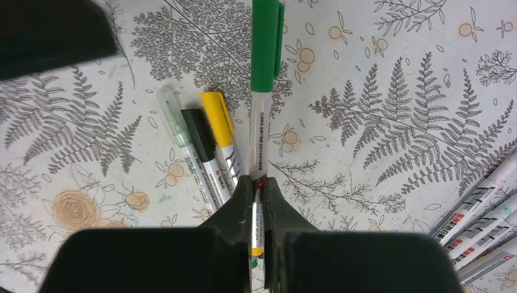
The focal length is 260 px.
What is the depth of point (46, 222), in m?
0.227
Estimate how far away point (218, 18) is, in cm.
18.2
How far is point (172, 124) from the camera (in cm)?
19.3
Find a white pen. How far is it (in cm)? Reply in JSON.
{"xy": [483, 191], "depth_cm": 19.7}
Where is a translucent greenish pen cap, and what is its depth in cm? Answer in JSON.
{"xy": [167, 101], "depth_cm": 18.9}
